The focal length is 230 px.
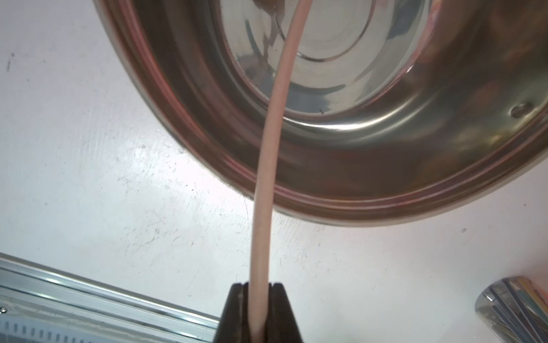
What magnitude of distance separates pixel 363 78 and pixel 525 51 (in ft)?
0.335

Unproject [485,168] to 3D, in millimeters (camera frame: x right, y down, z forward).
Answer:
(121, -2, 137)

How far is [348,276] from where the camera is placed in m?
0.313

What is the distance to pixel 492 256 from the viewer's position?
12.54 inches

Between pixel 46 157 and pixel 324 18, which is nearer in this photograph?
pixel 324 18

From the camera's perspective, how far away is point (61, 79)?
0.652ft

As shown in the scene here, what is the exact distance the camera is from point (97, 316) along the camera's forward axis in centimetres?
30.4

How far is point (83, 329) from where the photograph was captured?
309 mm

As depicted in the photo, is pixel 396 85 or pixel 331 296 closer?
pixel 396 85

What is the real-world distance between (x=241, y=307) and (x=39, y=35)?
271 mm

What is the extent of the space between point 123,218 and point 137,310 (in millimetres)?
139

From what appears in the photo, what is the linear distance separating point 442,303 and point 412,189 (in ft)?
0.999

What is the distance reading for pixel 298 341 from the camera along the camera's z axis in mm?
67

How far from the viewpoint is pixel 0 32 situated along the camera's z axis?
0.181 m

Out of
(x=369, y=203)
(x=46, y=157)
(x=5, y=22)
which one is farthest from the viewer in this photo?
(x=46, y=157)

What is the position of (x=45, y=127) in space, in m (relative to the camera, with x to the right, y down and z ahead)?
(-0.227, -0.041, 0.212)

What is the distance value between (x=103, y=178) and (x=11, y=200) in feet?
0.356

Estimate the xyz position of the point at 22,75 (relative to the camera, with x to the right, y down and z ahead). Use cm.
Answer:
(-23.3, -8.2, 19.4)

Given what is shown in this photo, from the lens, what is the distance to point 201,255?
0.282 m

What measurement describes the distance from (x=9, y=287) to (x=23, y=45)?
0.940 ft

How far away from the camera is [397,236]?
29.6cm

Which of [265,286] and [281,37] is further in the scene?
[281,37]

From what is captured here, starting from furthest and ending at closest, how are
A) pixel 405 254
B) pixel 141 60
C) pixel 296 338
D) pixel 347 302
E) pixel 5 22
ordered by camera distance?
1. pixel 347 302
2. pixel 405 254
3. pixel 5 22
4. pixel 141 60
5. pixel 296 338
